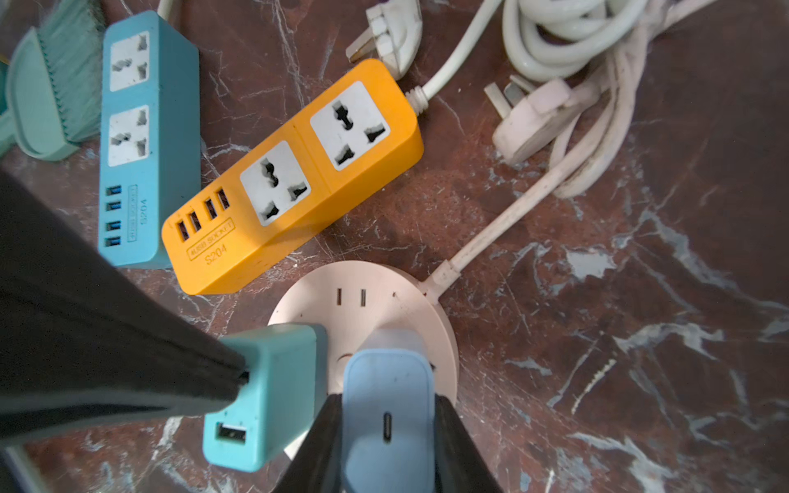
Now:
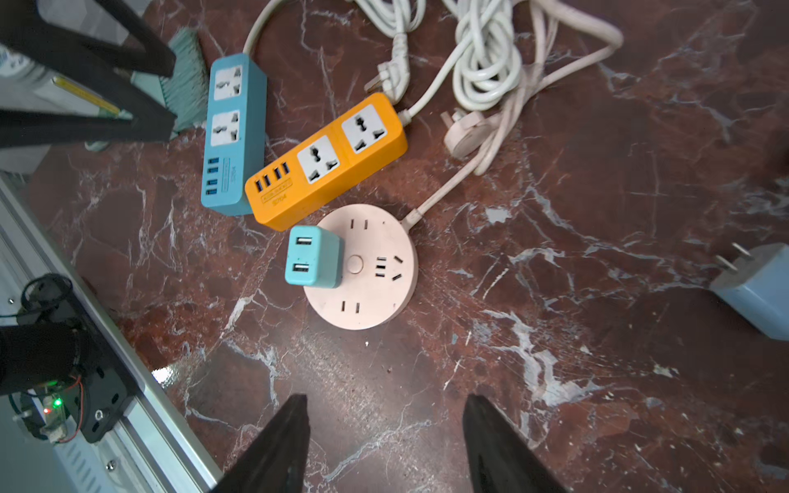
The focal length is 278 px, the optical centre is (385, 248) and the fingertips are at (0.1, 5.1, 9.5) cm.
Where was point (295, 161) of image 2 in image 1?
[237, 186]
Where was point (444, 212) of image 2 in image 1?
[493, 259]
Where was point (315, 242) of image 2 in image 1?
[257, 379]
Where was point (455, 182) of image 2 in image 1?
[518, 213]
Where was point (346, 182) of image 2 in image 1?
[325, 217]
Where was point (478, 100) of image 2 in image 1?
[557, 60]
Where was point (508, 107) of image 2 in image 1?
[624, 66]
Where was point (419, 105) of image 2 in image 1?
[441, 78]
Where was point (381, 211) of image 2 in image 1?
[389, 273]
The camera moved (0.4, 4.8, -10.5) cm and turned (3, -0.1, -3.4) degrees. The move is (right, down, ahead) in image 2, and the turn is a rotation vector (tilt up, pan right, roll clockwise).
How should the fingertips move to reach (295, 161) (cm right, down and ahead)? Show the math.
Same point in image 1: (237, 186)
Lens distortion: small
Corrected for the turn = (237, 186) rotated by (-3, 0.1, 3.4) degrees = (243, 193)
Disparity in x = 243 - 295 = -52 px
Pixels from centre = 243 - 385 = -142 px
Depth = (focal length * move right - pixels from centre * move ahead) / disparity = (278 * 0.4 - (-142) * (-10.5)) / (-52) = (111.2 - 1491) / (-52) = -1379.8 / (-52) = 26.5 cm
Right of the camera: about -8.6 cm
Down from the camera: about -7.8 cm
From the fingertips = (right, down, depth) - fingertips = (-8.6, -7.8, 26.5) - (0.1, 5.1, 9.5) = (-8.7, -12.9, 17.0) cm
Between the fingers? no
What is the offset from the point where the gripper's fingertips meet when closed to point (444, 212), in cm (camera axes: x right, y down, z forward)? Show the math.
Same point in image 1: (493, 259)
Lens distortion: small
Corrected for the turn = (493, 259) rotated by (-3, 0.1, 3.4) degrees = (493, 280)
Disparity in y = 280 - 212 = 68 px
Pixels from centre = 280 - 248 = 32 px
Depth = (focal length * move down - pixels from centre * move ahead) / disparity = (278 * 4.8 - 32 * (-10.5)) / 68 = (1334.4 - (-336)) / 68 = 1670.4 / 68 = 24.6 cm
Right of the camera: about 5.3 cm
Down from the camera: about -3.0 cm
From the fingertips = (right, down, depth) - fingertips = (5.3, -3.0, 24.6) - (0.1, 5.1, 9.5) = (5.2, -8.1, 15.1) cm
Between the fingers? no
